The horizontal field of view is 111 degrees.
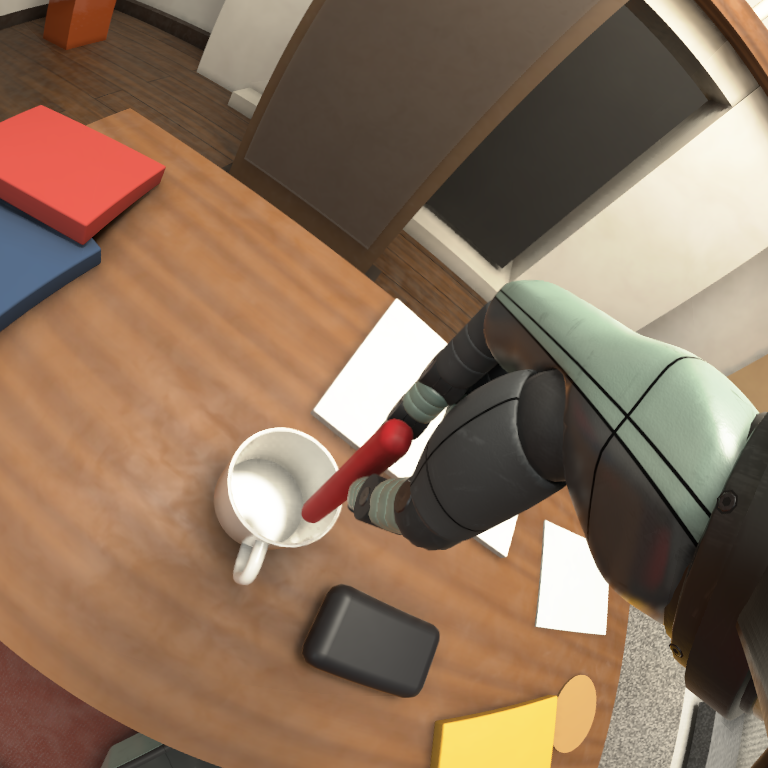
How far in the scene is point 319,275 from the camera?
528 mm

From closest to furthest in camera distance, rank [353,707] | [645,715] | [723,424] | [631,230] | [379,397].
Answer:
[723,424], [353,707], [379,397], [645,715], [631,230]

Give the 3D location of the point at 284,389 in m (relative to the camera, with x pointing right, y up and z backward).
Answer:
(-0.109, -0.006, -0.426)

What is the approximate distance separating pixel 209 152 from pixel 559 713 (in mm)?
1736

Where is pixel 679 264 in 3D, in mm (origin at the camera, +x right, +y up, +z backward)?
(1207, 488, -1258)

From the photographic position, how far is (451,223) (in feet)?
5.372

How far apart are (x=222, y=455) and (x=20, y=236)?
33.9 cm

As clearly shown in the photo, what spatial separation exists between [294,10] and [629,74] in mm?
1266

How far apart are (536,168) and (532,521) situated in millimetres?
1302

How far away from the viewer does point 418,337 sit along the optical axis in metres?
0.564

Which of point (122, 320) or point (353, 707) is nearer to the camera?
point (353, 707)

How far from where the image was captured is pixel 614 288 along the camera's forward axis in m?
1.465

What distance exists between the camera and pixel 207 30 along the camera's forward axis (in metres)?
1.412

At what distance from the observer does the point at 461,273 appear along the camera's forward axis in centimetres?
157.9

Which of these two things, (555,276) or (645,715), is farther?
(555,276)

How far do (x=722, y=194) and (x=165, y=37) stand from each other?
274.3cm

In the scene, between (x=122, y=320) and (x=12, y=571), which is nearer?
(x=12, y=571)

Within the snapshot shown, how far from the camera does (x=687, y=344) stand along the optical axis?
5.955 feet

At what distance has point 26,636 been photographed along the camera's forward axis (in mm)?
181

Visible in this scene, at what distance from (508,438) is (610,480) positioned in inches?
1.16

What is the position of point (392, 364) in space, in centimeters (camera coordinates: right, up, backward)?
(1.1, 2.5, -51.3)

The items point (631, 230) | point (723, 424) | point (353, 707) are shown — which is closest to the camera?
point (723, 424)

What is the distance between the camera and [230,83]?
133.8 centimetres
